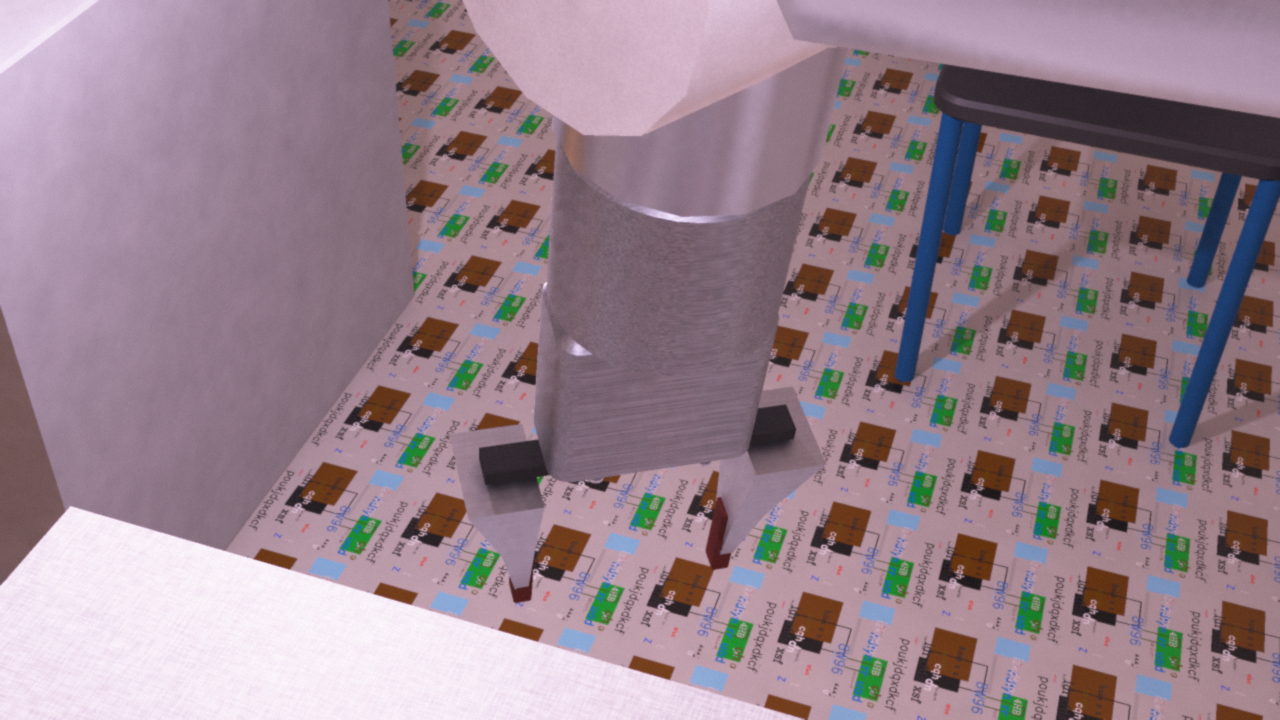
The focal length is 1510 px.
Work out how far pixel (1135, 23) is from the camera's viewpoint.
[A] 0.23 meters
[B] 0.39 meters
A
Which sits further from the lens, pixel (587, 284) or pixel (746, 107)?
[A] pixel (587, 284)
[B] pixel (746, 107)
A
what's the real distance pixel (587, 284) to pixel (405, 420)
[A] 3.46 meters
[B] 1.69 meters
B
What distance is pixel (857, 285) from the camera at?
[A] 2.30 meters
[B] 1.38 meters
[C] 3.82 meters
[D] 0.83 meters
A
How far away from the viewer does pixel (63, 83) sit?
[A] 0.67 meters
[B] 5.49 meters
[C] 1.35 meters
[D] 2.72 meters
C
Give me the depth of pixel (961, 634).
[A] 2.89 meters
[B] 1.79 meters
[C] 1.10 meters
B
